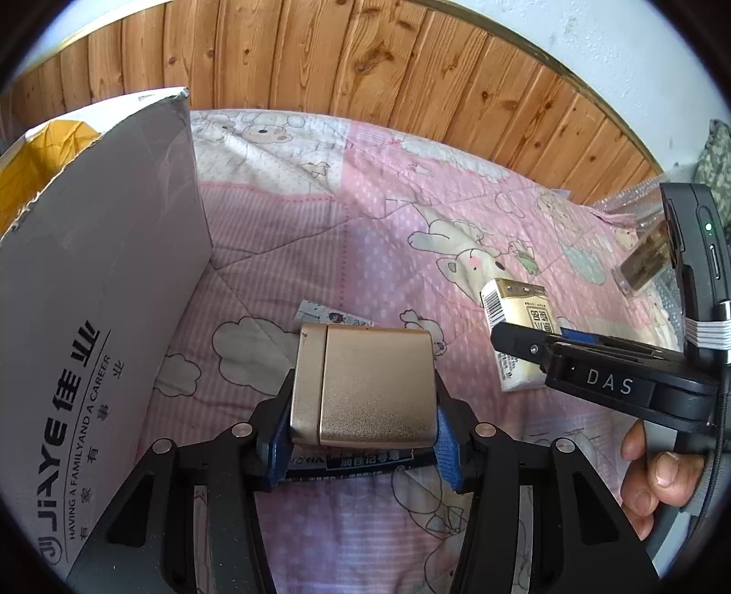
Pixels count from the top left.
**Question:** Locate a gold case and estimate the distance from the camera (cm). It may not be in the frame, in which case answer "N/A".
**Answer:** (366, 389), 9.5 cm

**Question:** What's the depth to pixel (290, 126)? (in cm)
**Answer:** 30.6 cm

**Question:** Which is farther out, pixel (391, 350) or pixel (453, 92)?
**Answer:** pixel (453, 92)

